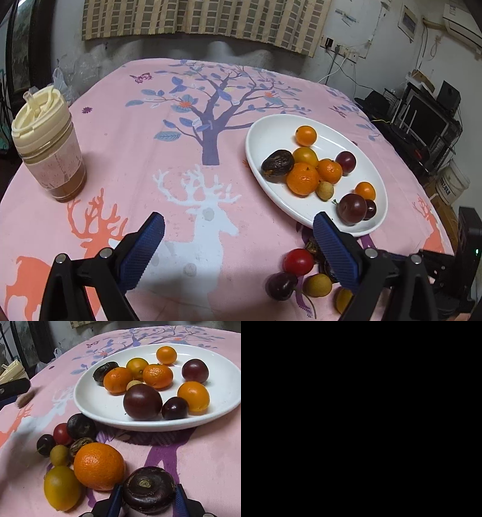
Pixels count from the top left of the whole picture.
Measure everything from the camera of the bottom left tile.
point x=120, y=331 camera distance: 67.0 cm.
relative depth point x=121, y=379 wrt point x=149, y=440: 5.4 cm.
the pale ringed stem scar seen at x=144, y=483 distance from lens: 10.4 cm.
point x=150, y=470 distance to camera: 11.1 cm.
straight-line distance point x=196, y=388 to the pale ringed stem scar seen at x=144, y=483: 11.2 cm.
